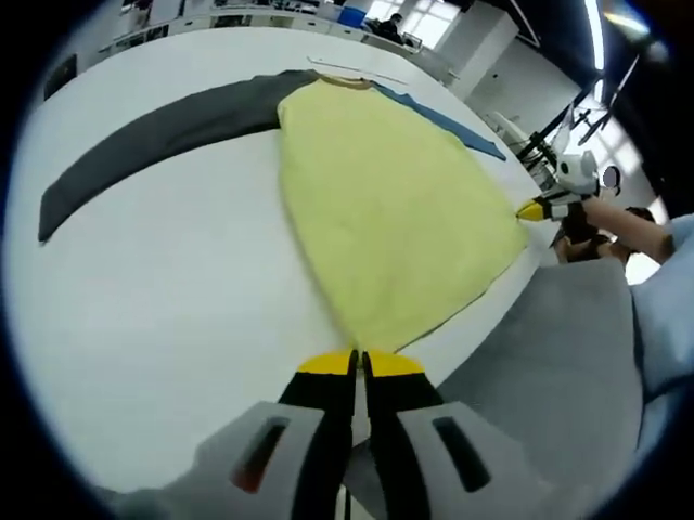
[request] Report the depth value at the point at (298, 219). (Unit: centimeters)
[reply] 16.4 centimetres
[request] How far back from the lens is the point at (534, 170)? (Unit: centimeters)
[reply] 136.0 centimetres
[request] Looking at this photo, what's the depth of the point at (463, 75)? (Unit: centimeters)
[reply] 271.8 centimetres
